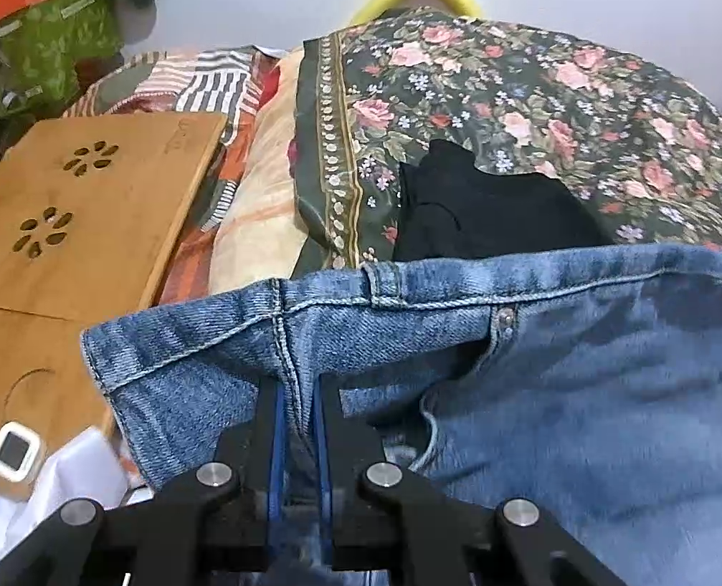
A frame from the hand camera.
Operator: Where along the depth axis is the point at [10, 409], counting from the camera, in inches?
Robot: 10.5
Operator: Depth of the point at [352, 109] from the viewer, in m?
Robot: 0.477
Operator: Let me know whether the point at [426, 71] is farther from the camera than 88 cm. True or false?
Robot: False.
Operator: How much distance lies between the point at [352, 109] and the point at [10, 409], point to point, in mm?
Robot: 466
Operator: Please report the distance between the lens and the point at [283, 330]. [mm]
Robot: 111
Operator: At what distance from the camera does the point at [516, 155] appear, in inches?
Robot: 19.7
